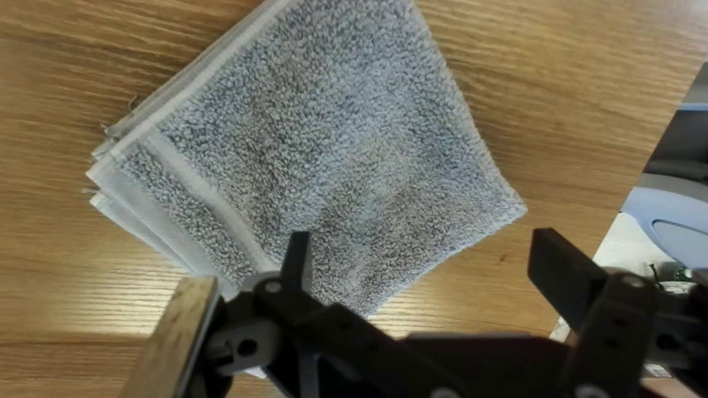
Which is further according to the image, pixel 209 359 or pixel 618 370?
pixel 209 359

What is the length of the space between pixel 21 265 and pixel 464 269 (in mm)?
229

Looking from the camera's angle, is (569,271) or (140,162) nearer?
(569,271)

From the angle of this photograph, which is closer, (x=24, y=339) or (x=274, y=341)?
(x=274, y=341)

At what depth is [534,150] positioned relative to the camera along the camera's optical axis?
0.686 ft

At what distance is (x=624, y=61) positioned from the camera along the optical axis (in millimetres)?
194

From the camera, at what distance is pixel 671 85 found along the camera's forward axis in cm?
20.2

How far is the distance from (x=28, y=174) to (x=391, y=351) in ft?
0.594

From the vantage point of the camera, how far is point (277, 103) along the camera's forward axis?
0.166 metres

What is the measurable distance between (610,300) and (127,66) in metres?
0.184

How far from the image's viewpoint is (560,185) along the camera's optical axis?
22.0cm

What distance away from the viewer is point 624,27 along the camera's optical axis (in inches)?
7.34

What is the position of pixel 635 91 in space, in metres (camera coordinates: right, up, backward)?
(0.138, 0.054, -0.201)

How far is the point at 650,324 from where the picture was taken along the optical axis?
0.299 feet

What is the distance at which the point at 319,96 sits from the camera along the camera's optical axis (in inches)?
6.55

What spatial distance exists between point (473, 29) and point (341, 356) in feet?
0.508

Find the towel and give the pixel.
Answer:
[343,137]

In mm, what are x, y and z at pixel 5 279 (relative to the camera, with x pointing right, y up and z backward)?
(-170, -38, -197)
